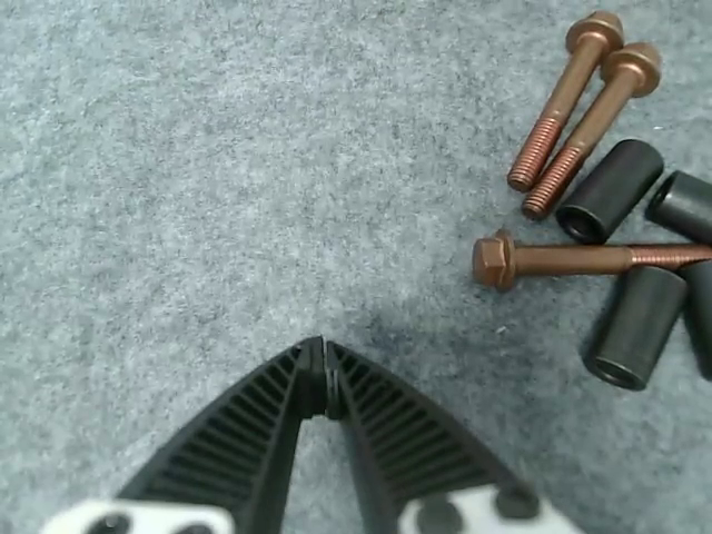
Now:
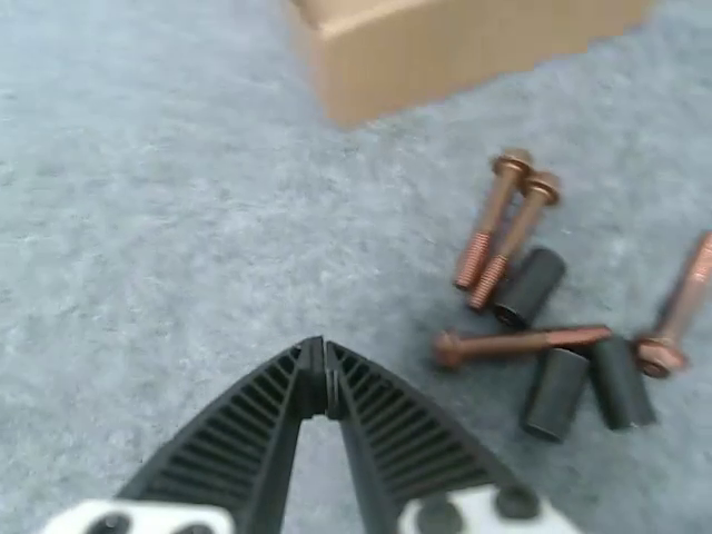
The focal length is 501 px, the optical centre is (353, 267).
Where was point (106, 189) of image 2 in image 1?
[75, 37]
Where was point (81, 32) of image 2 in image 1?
out of view
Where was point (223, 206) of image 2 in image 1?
[219, 67]
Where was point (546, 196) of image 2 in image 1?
[638, 75]
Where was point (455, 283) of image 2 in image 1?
[511, 179]
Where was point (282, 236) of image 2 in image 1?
[291, 108]
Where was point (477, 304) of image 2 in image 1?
[539, 206]
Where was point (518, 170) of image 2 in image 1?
[603, 42]
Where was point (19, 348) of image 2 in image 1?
out of view
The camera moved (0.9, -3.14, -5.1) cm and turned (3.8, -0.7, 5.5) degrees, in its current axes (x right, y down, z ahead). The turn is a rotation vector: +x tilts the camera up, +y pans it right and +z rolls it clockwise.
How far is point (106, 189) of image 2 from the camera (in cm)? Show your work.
Same point in image 1: (75, 37)
Lens distortion: small
Without the rotation = (75, 37) rotated by (-3.8, 0.7, -5.5) degrees = (71, 104)
Shift in y = 104 − 189 = -85 px
Pixels from centre = 104 − 267 = -163 px
Depth = (focal length × move down − pixels from centre × move ahead) ÷ shift = (501 × (-3.14) − (-163) × (-5.1)) ÷ (-85) = (-1573.14 − 831.3) ÷ (-85) = -2404.44 ÷ (-85) = 28.3 cm
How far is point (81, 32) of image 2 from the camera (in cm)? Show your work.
Same point in image 1: out of view, so can't triangulate
Depth ≈ 34.2 cm
